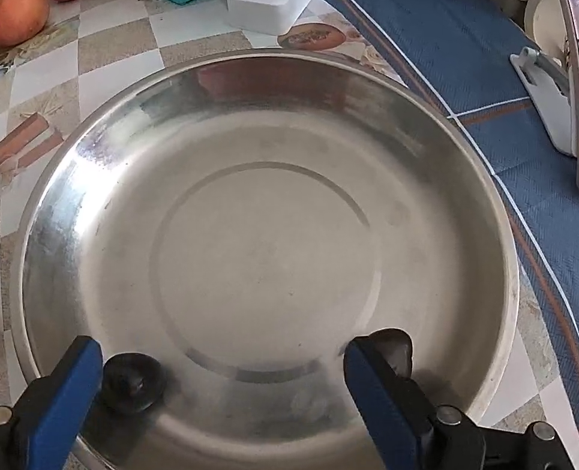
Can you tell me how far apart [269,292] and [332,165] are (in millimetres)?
78

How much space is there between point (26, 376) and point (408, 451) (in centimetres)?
14.2

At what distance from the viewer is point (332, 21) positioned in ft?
0.861

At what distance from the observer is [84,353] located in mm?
88

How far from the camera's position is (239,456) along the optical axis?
0.439ft

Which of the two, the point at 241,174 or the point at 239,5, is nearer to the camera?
the point at 241,174

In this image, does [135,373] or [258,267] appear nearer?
[135,373]

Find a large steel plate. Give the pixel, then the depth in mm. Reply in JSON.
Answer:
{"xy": [264, 240], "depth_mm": 180}

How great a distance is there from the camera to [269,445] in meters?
0.139

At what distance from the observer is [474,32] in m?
0.276

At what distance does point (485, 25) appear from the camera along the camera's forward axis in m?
0.285

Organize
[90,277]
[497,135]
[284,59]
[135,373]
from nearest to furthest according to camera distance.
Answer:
1. [135,373]
2. [90,277]
3. [284,59]
4. [497,135]

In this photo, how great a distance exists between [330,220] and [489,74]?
20.1 cm

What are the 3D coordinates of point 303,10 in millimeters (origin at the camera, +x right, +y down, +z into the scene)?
(20, -189, 271)

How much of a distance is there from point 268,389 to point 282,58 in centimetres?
17.3

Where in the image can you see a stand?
[548, 104]

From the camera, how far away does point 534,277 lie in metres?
0.177

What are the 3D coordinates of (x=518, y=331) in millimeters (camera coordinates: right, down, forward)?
(124, 49, 164)

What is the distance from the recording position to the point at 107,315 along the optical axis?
159mm
